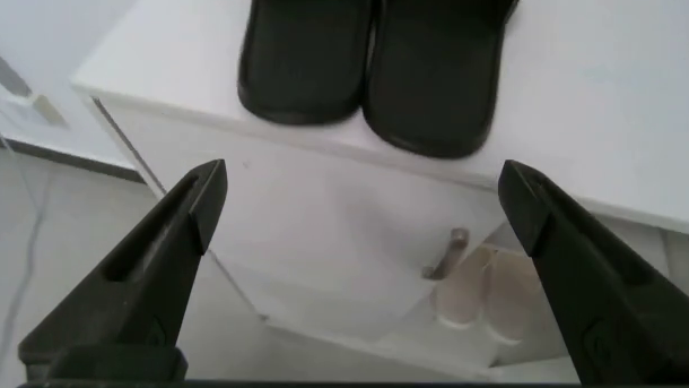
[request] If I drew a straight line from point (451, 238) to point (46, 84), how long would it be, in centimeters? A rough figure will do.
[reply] Close to 91 centimeters.
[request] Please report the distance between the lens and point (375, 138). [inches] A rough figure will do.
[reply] I'd estimate 8 inches.
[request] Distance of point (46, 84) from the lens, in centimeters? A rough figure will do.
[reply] It's roughly 77 centimeters from the lens.
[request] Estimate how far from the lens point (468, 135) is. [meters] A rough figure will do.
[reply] Approximately 0.20 meters.
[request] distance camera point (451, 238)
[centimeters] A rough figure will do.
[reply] Point (451, 238) sits about 28 centimeters away.
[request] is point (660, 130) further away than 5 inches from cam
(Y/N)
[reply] Y.
